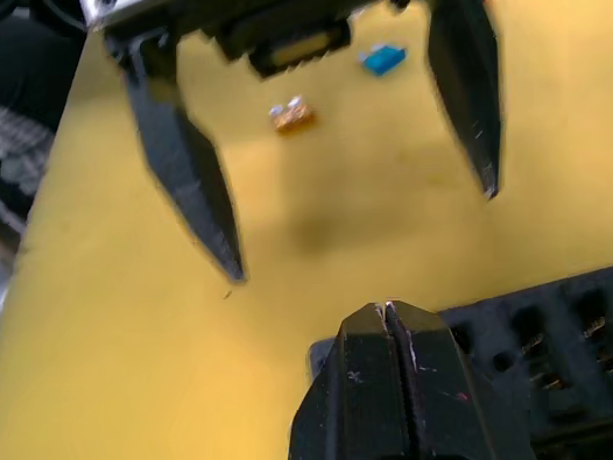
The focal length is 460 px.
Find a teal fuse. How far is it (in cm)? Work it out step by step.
Position in the image: (382, 57)
Endpoints: (365, 69), (402, 46)
Size in the image = √((402 − 365)² + (69 − 46)²) = 44 px
Real size ≈ 2.0 cm
Distance = focal length × real size / size in the image = 460 × 2.0 / 44 = 20.9 cm
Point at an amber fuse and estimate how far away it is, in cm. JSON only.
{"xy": [290, 114], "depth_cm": 20.1}
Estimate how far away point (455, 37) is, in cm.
13.0
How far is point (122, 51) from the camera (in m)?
0.130
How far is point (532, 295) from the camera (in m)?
0.111
